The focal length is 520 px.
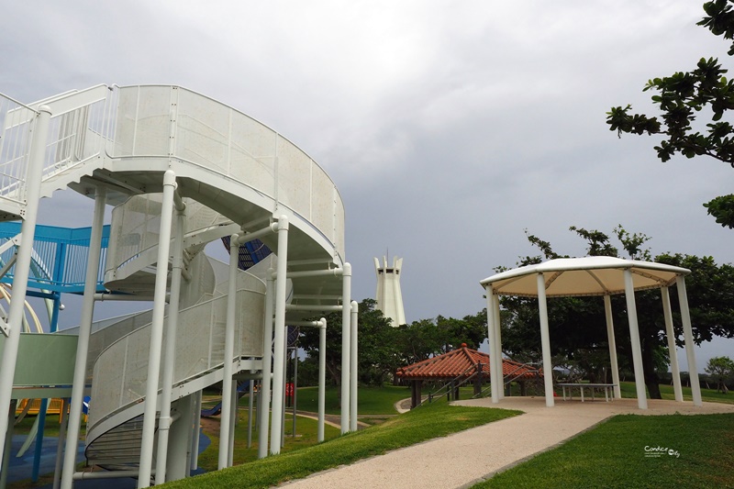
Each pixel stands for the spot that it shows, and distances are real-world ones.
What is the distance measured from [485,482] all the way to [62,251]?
15782 millimetres

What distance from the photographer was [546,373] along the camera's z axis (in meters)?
14.7

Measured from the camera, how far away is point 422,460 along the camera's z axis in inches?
295

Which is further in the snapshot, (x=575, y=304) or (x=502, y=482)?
(x=575, y=304)

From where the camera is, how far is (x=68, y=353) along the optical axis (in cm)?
1130

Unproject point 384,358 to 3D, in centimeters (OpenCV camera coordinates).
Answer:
(144, 916, 4191)

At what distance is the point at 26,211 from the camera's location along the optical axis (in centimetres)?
804

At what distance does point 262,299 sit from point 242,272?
1.89 m

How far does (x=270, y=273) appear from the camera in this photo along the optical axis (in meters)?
12.7

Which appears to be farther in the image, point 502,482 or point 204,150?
point 204,150

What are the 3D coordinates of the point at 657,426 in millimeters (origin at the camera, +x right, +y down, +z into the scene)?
(5597, 3501, 10031)

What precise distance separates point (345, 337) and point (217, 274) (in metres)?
4.84

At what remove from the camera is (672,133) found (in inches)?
268

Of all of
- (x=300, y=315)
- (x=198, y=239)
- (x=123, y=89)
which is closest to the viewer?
(x=123, y=89)

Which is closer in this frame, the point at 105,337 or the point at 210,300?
the point at 210,300

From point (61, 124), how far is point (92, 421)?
19.2 feet

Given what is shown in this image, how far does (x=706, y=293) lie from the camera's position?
2041 cm

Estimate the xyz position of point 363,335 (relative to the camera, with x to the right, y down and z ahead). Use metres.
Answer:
(-0.26, 7.48, 42.88)

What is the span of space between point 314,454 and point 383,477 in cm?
191

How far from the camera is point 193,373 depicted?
36.0 ft

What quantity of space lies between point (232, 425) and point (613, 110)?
14.1 metres

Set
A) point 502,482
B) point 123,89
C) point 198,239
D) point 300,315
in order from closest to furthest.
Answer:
point 502,482 → point 123,89 → point 198,239 → point 300,315

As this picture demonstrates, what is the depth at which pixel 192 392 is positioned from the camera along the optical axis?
1070 centimetres
